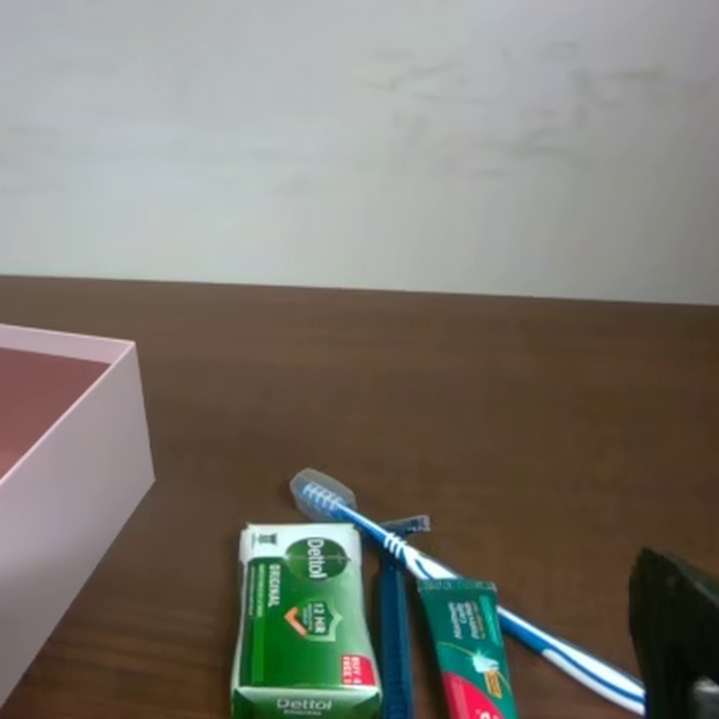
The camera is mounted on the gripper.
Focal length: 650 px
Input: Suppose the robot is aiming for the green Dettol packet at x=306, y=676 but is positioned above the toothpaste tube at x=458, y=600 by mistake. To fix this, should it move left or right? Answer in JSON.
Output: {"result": "left"}
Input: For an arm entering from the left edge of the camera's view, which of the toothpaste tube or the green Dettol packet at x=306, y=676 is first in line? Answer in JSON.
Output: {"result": "the green Dettol packet"}
